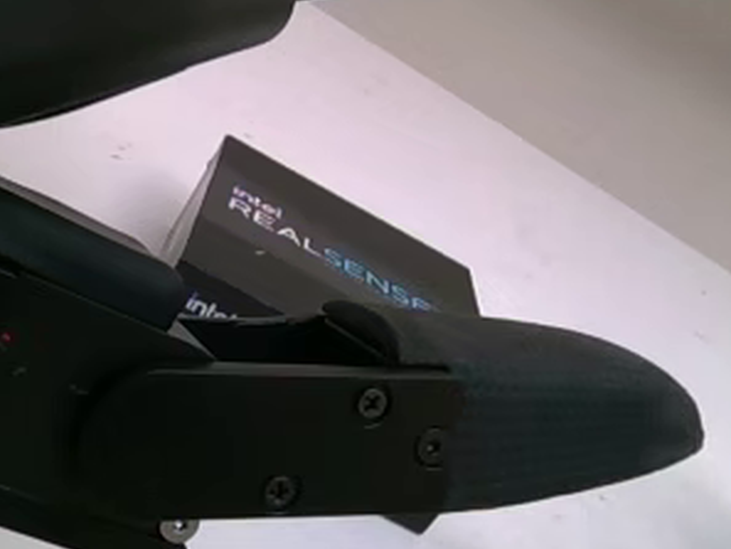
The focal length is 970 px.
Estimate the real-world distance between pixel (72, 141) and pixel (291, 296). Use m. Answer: Around 0.106 m.
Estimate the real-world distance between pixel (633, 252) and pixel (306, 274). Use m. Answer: Around 0.289 m.
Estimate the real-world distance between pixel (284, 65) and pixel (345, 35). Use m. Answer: Around 0.102 m.
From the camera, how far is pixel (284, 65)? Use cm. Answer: Around 45.1 cm.
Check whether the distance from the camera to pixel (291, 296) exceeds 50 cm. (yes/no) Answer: No.
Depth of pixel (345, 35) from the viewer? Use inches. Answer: Around 21.4 in.
